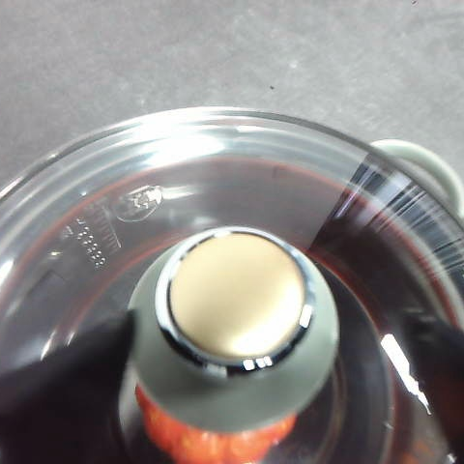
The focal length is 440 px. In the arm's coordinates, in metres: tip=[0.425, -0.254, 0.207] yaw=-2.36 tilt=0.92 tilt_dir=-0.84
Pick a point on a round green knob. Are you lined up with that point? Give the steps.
Round green knob: pixel (234, 328)
Where the gripper would land, going straight down: (270, 321)
Gap right in the image ≈ -0.011 m
Gap up in the image ≈ -0.003 m
Image right, in the arm's axes = (cos(yaw), sin(yaw)) = (cos(-2.36), sin(-2.36)) = (-0.710, -0.704)
Image up, in the arm's axes = (-sin(yaw), cos(yaw)) = (0.704, -0.710)
Move = gap right × image right + gap up × image up = -0.011 × (-0.710, -0.704) + (-0.003) × (0.704, -0.710) = (0.006, 0.010) m
Target = tip + move = (0.425, -0.254) + (0.006, 0.010) = (0.431, -0.244) m
Length of the move = √(0.006² + 0.010²) = 0.012 m
Lined up (within 0.02 m)? 0.012 < 0.02, so yes
